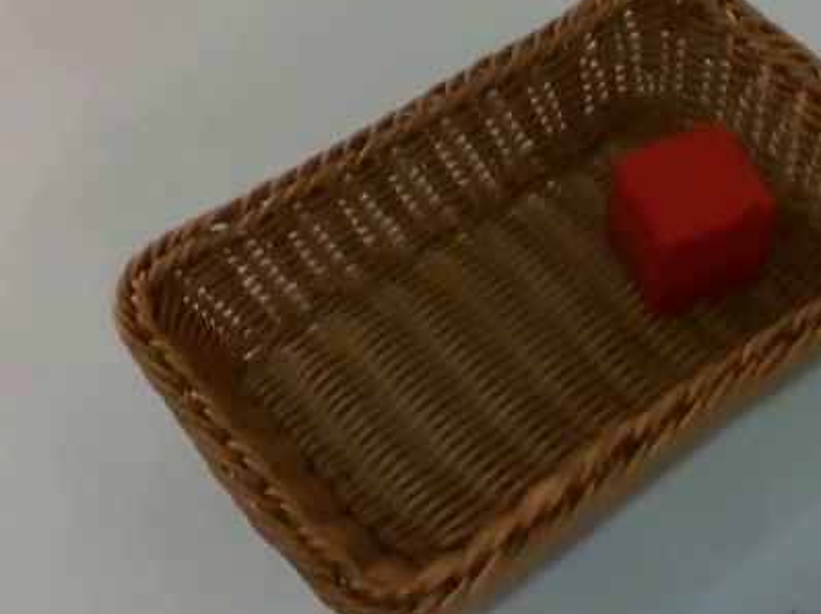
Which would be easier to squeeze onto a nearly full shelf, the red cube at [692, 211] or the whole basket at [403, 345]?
The red cube.
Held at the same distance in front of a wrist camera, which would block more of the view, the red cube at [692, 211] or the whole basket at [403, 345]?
The whole basket.
